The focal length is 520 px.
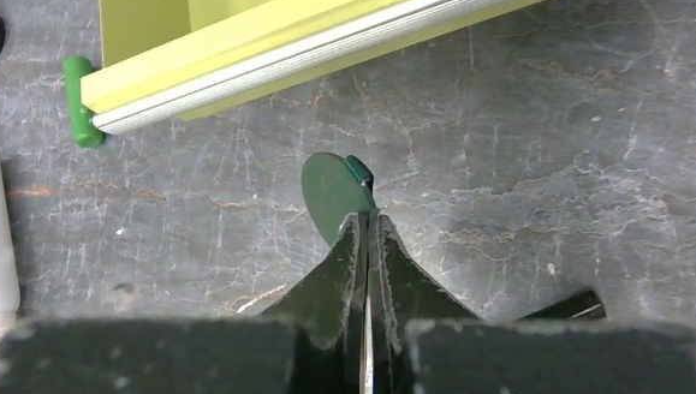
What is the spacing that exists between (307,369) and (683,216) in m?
0.232

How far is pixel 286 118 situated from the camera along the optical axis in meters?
0.313

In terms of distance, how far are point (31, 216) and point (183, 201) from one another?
0.137m

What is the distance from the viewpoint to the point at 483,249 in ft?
0.823

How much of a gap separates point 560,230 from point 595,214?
0.017 metres

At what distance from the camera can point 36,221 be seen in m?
0.386

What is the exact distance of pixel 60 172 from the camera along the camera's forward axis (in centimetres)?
38.5

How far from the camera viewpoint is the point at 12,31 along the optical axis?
0.445 metres

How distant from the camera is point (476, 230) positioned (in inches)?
10.00

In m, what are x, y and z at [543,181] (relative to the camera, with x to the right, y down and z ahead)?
(0.095, -0.007, 0.245)

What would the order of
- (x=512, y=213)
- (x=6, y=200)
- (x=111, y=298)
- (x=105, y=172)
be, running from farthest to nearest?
(x=6, y=200) > (x=105, y=172) > (x=111, y=298) > (x=512, y=213)

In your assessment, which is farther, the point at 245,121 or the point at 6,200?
the point at 6,200

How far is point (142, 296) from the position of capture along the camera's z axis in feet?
1.089

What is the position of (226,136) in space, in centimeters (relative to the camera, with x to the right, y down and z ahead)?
(-7.5, -3.8, 32.9)

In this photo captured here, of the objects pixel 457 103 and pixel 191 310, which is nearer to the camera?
pixel 457 103

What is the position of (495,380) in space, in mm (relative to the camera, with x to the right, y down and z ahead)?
(9, 11, 32)

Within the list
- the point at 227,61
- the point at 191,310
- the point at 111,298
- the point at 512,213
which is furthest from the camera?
the point at 111,298

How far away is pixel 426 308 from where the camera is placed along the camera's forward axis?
0.082 m

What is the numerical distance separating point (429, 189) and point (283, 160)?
0.091 meters

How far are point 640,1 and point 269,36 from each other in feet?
0.625

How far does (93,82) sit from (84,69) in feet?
0.738

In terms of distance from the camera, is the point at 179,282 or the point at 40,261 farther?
the point at 40,261

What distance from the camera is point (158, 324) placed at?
0.035 metres
